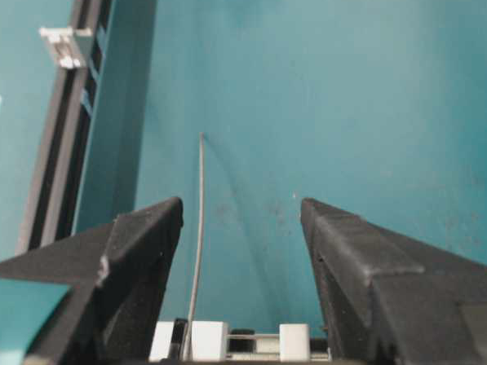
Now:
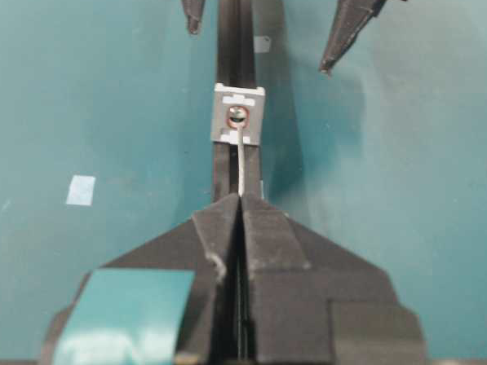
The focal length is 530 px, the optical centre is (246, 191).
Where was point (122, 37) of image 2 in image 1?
out of view
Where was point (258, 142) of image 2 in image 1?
[84, 63]
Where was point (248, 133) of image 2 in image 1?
[76, 57]
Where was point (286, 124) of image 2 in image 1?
[143, 39]
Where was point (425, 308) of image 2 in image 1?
[209, 165]
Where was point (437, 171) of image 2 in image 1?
[250, 65]
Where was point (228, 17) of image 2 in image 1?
out of view
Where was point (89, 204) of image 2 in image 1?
out of view
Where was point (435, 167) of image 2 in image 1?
[249, 62]
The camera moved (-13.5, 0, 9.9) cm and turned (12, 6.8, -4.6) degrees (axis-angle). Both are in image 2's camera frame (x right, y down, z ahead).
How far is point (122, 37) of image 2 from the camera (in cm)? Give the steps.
Match in image 1: out of view, so can't triangulate
Depth by eye ≈ 32.6 cm
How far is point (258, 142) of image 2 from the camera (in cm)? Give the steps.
Match in image 1: (84, 63)
Lens distortion: small
With the camera's turn undone = (84, 63) rotated by (-12, -6.8, 4.6) degrees = (25, 158)
Disparity in x = 25 - 258 = -233 px
Pixels from centre = 25 - 246 = -221 px
Depth = (focal length × move right - pixels from centre × move ahead) / disparity = (530 × (-13.5) - (-221) × 9.9) / (-233) = (-7155 - (-2187.9)) / (-233) = -4967.1 / (-233) = 21.3 cm
